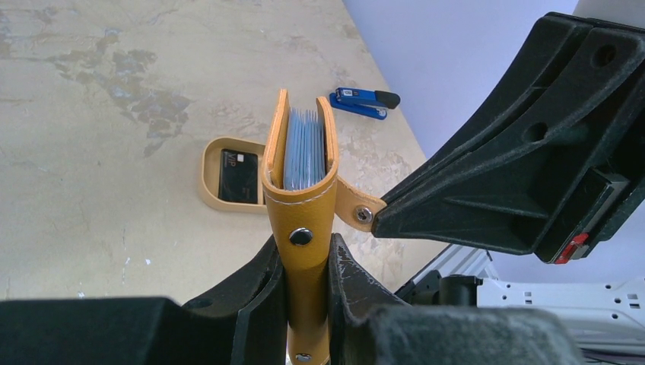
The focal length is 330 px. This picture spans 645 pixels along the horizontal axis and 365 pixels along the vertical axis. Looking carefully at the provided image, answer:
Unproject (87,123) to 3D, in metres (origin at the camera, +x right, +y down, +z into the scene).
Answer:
(-0.305, -0.079, 0.412)

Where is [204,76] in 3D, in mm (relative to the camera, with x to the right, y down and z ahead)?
(-200, -177, 527)

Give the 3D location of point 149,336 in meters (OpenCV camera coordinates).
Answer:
(-0.017, 0.014, 0.030)

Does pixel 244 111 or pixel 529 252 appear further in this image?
pixel 244 111

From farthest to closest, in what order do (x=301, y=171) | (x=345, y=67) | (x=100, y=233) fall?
(x=345, y=67) > (x=100, y=233) > (x=301, y=171)

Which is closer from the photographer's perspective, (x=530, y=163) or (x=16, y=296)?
(x=530, y=163)

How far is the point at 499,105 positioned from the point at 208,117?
0.45 m

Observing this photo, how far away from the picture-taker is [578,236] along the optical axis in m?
0.14

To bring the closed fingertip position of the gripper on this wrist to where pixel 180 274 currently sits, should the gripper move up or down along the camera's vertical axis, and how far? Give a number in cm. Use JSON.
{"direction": "down", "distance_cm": 8.8}

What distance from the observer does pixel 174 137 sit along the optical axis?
467 mm

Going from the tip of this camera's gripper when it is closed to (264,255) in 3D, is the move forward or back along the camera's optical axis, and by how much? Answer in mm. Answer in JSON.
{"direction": "back", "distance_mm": 39}

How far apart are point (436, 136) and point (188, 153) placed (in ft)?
1.81

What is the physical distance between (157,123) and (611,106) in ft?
1.60

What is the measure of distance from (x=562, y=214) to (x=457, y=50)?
0.64 metres

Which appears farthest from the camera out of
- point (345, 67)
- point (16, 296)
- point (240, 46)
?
point (345, 67)

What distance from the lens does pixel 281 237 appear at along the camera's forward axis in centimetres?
9.8

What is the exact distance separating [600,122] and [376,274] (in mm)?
500

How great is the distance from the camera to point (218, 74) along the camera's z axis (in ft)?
1.78

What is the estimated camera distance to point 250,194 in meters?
0.48

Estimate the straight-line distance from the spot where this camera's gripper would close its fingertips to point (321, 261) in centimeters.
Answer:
4.3

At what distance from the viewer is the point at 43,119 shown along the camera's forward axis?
1.270ft

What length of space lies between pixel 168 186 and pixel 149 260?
0.10m

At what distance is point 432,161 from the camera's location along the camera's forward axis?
155mm

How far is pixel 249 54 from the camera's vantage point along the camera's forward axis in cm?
59.4

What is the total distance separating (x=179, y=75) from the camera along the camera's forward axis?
19.85 inches

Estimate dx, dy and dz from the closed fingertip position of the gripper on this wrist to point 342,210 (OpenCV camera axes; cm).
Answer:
(1.5, -1.3, 1.4)

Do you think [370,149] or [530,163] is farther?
[370,149]
